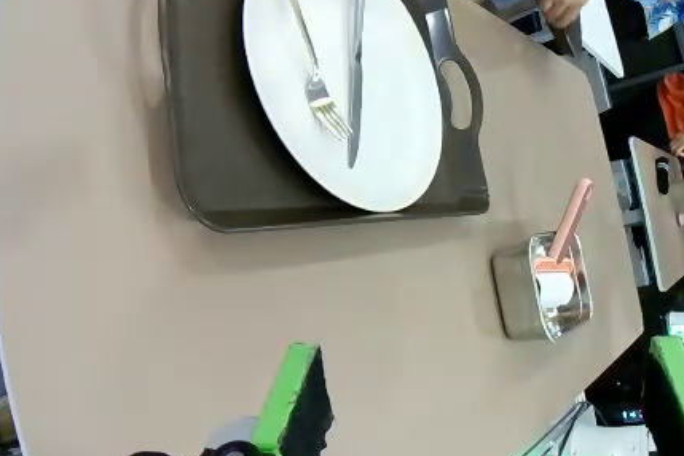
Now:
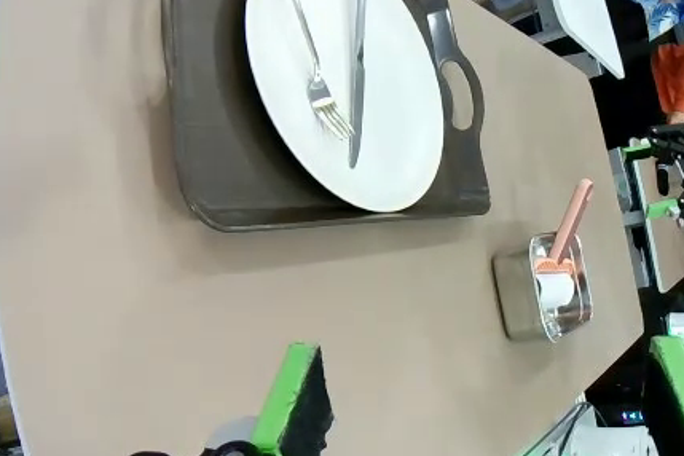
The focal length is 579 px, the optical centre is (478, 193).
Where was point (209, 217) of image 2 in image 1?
[207, 218]
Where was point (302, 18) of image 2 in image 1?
[300, 18]
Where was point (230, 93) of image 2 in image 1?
[228, 93]
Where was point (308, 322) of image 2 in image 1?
[306, 323]
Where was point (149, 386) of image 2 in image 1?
[147, 387]
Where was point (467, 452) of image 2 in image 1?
[467, 451]
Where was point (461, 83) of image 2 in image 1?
[460, 82]
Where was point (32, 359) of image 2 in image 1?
[31, 360]
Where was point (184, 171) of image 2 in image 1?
[182, 172]
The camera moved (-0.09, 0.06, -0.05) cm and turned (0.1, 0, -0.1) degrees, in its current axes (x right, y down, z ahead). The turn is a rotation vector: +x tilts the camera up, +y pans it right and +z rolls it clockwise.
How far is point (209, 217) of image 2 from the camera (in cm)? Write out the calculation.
Match in image 1: (207, 218)
Lens distortion: too large to triangulate
Estimated depth ≈ 32.4 cm
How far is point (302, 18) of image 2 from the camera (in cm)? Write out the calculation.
Match in image 1: (300, 18)
Lens distortion: too large to triangulate
Estimated depth ≈ 43.3 cm
